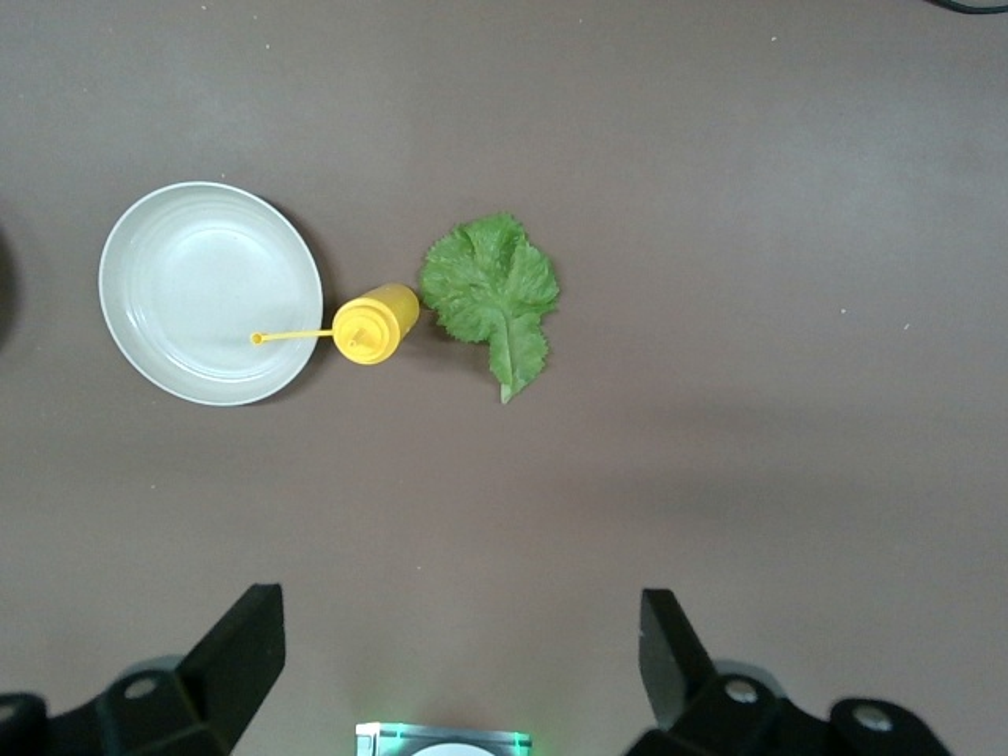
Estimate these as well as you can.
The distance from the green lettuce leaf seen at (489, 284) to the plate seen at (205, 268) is 26 centimetres.
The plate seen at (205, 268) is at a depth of 55 centimetres.
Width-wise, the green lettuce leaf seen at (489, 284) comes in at 14 centimetres.
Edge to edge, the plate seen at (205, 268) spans 19 centimetres.
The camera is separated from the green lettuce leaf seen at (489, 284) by 55 centimetres.
